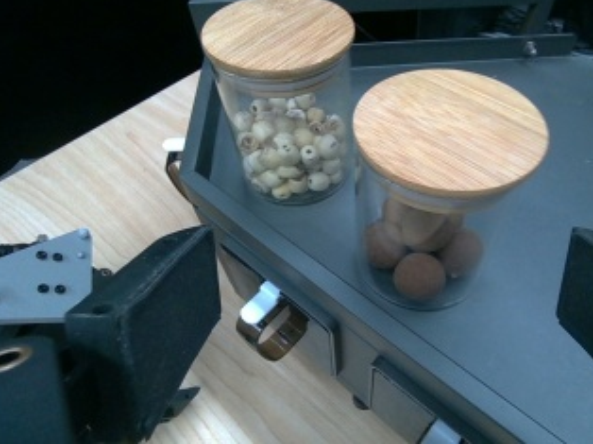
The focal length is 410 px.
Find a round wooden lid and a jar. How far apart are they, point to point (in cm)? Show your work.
Round wooden lid: at (278, 34), depth ~ 17.6 cm
Jar: at (452, 131), depth ~ 14.0 cm
Offset in the image plane ~ 8.2 cm
Depth offset = 17.6 - 14.0 = 3.6 cm
Distance = sqrt(offset in the image plane**2 + depth offset**2) = sqrt(8.2**2 + 3.6**2) = 9.0 cm
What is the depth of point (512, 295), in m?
0.196
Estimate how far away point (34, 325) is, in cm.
19.6
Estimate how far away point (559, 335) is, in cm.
18.3
